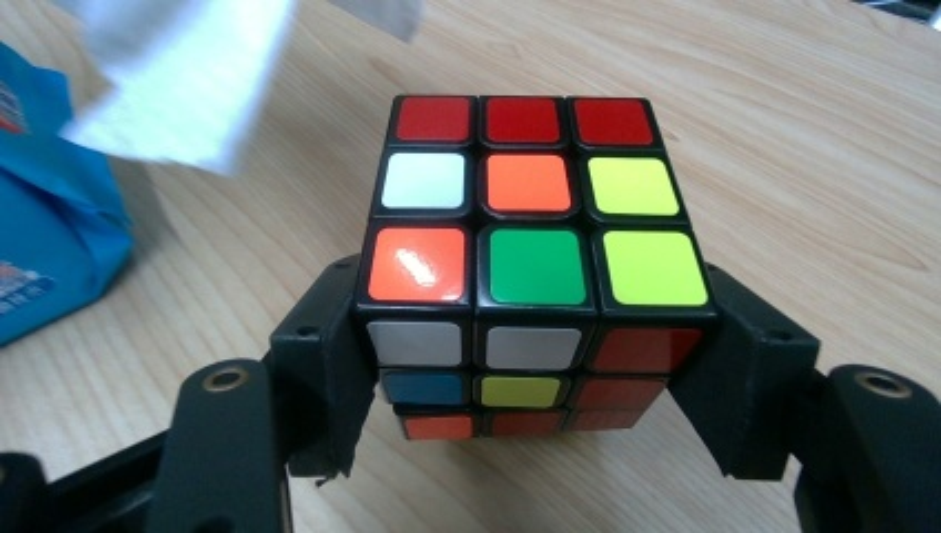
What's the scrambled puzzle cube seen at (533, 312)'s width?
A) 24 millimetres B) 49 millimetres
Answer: B
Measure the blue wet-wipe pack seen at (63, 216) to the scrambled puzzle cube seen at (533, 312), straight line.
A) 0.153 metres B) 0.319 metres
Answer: A
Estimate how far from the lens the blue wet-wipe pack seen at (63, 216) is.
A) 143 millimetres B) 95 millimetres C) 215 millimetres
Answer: A
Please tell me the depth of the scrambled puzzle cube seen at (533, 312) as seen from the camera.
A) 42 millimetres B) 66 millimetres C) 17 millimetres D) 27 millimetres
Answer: B
